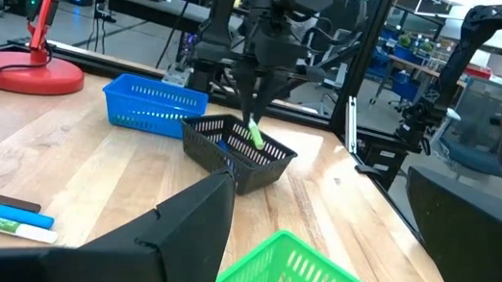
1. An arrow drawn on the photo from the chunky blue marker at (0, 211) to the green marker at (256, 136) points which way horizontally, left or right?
Right.
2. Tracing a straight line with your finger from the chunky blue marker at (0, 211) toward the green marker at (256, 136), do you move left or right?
Right.
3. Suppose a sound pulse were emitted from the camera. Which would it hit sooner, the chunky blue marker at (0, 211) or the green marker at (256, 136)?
The chunky blue marker.
